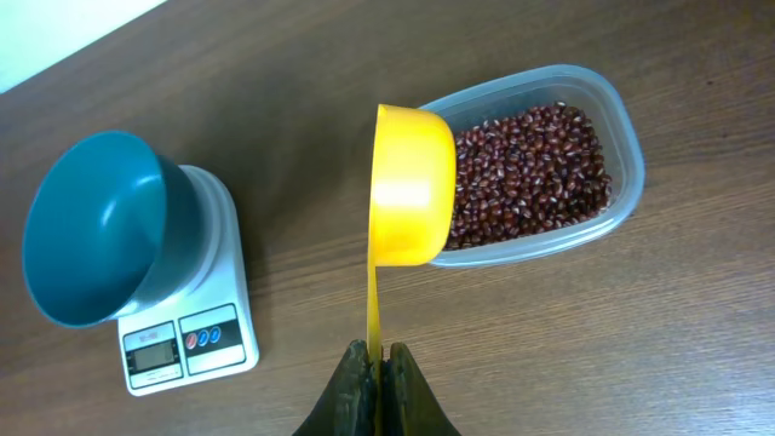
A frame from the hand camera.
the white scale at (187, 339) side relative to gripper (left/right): Left.
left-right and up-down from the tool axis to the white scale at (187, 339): 19.1cm left / 19.2cm down.
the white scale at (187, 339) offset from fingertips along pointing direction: 22.0cm.
